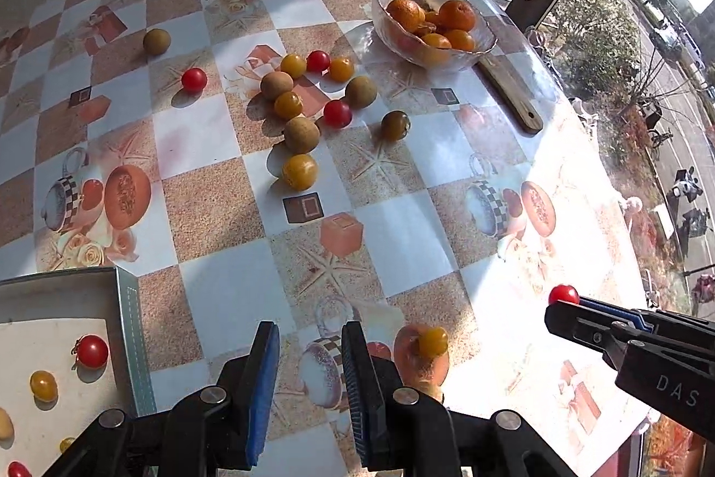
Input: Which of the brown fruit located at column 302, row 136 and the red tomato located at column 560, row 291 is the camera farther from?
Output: the brown fruit
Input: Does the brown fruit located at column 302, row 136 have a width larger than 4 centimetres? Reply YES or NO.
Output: NO
